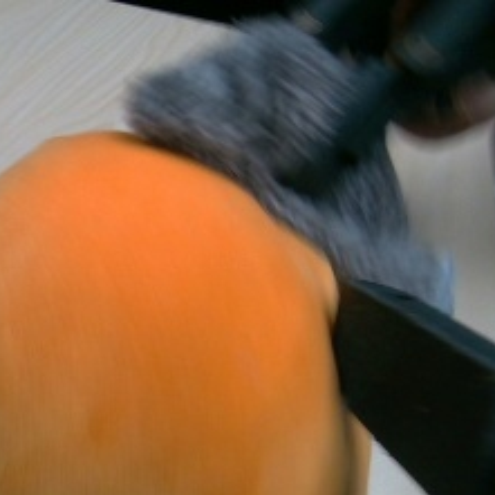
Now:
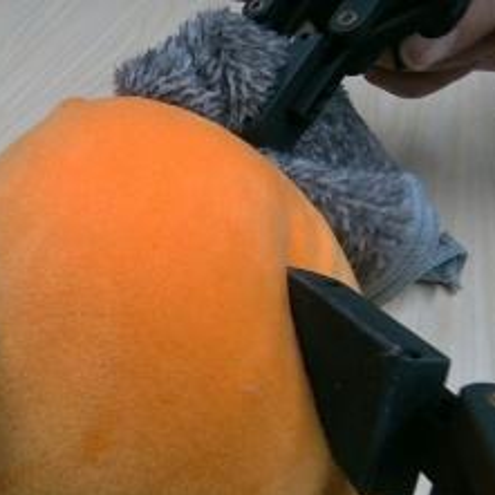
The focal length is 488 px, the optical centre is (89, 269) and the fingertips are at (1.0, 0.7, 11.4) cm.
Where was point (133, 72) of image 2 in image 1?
[145, 98]
